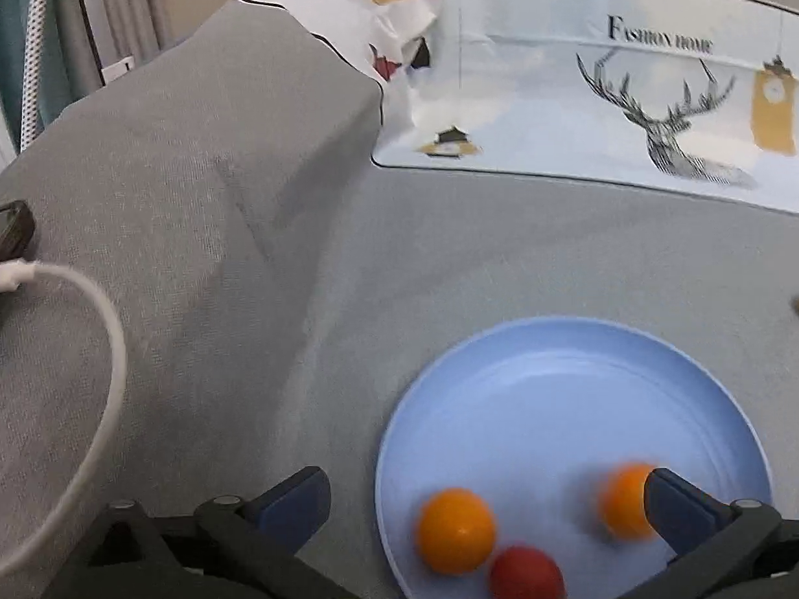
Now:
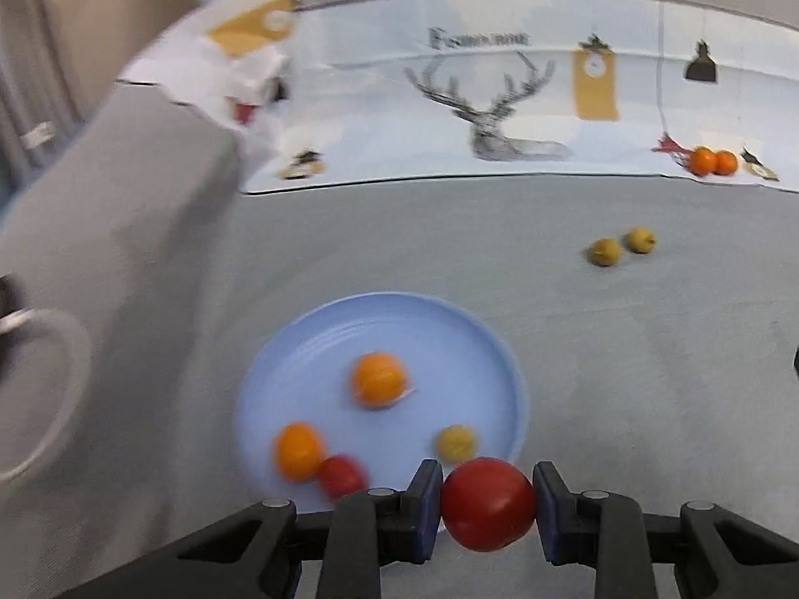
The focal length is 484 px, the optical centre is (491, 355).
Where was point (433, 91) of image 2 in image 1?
[603, 87]
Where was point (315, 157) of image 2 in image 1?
[463, 137]
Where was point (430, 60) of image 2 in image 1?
[606, 51]
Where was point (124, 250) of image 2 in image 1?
[220, 195]
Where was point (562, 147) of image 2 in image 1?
[744, 174]
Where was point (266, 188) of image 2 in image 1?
[402, 162]
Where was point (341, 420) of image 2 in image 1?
[525, 493]
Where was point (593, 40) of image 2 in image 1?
[777, 62]
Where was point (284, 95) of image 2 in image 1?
[427, 61]
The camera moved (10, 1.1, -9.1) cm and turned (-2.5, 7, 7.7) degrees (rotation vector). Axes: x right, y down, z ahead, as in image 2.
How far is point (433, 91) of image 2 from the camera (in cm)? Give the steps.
Same point in image 1: (603, 87)
Lens distortion: too large to triangulate
Estimated depth ~ 56.0 cm
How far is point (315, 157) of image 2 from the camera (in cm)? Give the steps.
Same point in image 1: (463, 137)
Lens distortion: too large to triangulate
Estimated depth ~ 52.7 cm
